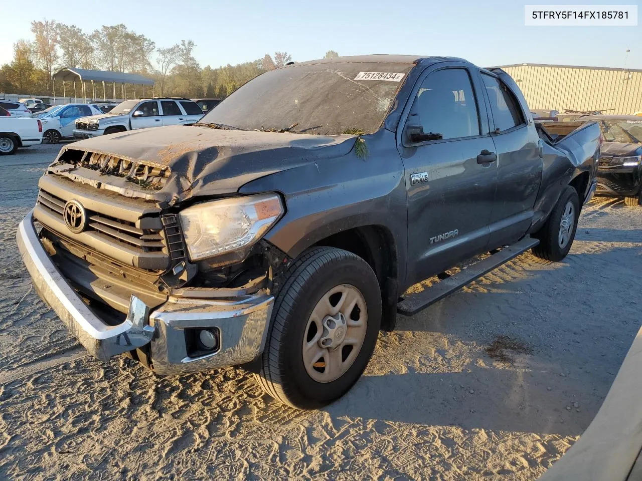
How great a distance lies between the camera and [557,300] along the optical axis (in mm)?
4547

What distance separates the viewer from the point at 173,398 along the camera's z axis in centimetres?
281

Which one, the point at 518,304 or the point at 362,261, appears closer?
the point at 362,261

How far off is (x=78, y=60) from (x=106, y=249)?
7701cm

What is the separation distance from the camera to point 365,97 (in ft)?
10.8

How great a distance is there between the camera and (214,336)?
224cm

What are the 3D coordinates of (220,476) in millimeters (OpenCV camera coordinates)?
(-464, 1088, 2254)

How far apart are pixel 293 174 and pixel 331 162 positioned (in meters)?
0.29

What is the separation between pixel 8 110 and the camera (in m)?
17.9

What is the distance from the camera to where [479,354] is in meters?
3.48

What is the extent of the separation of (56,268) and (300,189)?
1.44m

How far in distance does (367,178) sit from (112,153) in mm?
1403

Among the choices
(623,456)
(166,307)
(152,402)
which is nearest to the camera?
(623,456)

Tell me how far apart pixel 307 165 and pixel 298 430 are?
55.2 inches

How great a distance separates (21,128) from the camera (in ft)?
49.2

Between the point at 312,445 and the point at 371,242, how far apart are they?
1.21m

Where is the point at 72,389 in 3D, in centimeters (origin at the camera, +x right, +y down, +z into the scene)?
(-143, 86, 282)

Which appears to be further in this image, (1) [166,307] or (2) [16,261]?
(2) [16,261]

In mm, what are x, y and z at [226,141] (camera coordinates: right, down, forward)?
(-522, -546, 2697)

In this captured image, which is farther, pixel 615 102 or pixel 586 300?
pixel 615 102

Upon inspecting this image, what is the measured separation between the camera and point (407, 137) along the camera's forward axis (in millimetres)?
3070

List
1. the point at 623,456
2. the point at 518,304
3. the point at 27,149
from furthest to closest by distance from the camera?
1. the point at 27,149
2. the point at 518,304
3. the point at 623,456

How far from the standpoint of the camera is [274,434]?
2.56 meters
